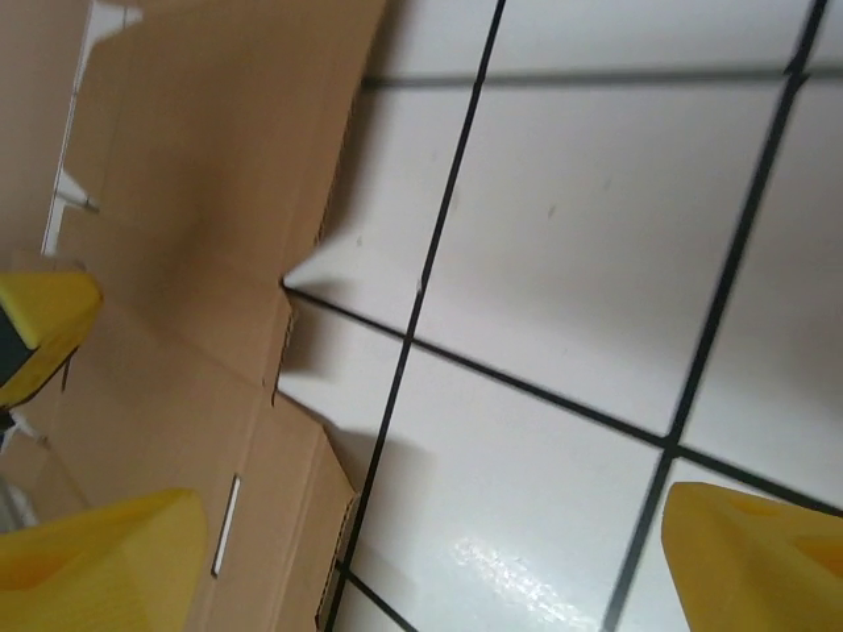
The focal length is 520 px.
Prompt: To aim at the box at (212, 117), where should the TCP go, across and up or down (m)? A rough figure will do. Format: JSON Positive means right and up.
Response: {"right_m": -0.13, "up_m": 0.04}

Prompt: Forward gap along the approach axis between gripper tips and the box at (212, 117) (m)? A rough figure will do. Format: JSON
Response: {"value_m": 0.27}

